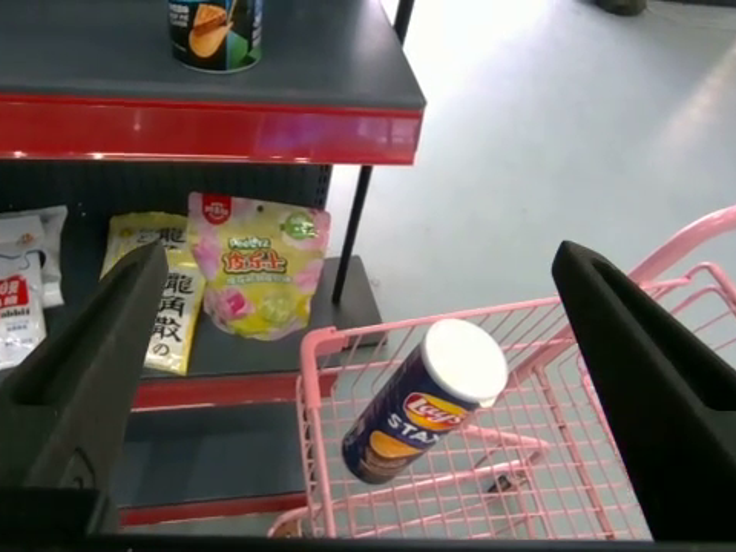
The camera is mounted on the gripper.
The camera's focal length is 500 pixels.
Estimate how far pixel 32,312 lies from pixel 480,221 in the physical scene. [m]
about 1.474 meters
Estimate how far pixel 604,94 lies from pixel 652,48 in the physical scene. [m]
about 0.787 meters
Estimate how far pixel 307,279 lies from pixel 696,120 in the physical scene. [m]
about 2.605 meters
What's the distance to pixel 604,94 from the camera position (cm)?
about 254.1 centimeters
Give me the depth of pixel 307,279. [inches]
about 24.9 inches
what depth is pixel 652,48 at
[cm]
about 302.3 centimeters
